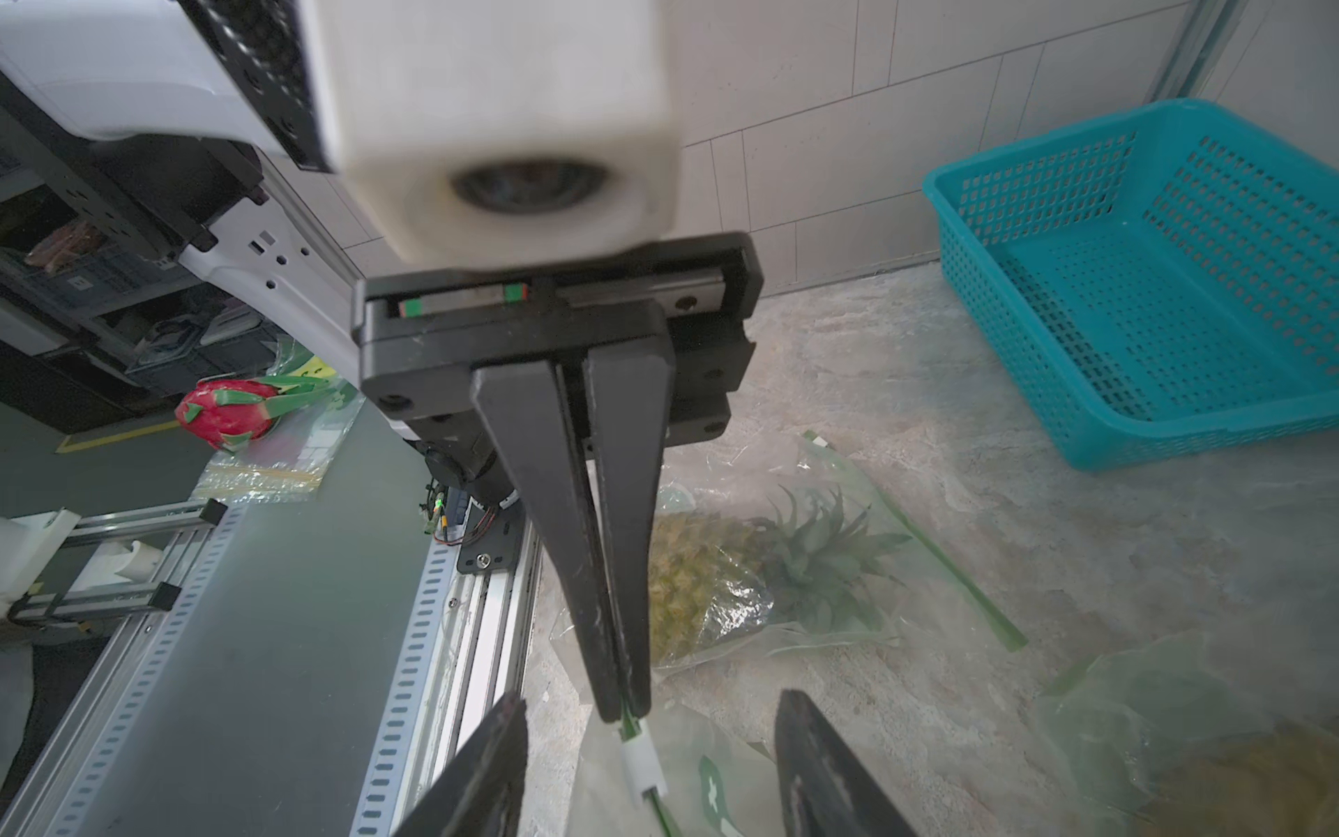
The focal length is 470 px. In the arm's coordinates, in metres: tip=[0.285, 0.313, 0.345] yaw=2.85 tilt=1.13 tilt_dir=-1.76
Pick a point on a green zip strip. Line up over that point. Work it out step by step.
Green zip strip: pixel (1011, 637)
Going straight down, the gripper lands at: (747, 803)
Gap right in the image ≈ 0.214 m
Gap up in the image ≈ 0.095 m
Image right, in the arm's axes = (cos(yaw), sin(yaw)) = (cos(2.85), sin(2.85)) = (-0.958, 0.287)
Image up, in the arm's axes = (-sin(yaw), cos(yaw)) = (-0.287, -0.958)
Move = gap right · image right + gap up · image up = 0.214 · (-0.958, 0.287) + 0.095 · (-0.287, -0.958) = (-0.232, -0.030) m
Goal = tip + move = (0.285, 0.313) + (-0.232, -0.030) = (0.053, 0.283) m
Distance to move = √((-0.232)² + (-0.030)²) = 0.234 m
Lined up before the move (within 0.02 m)? 0.234 ≥ 0.02, so no
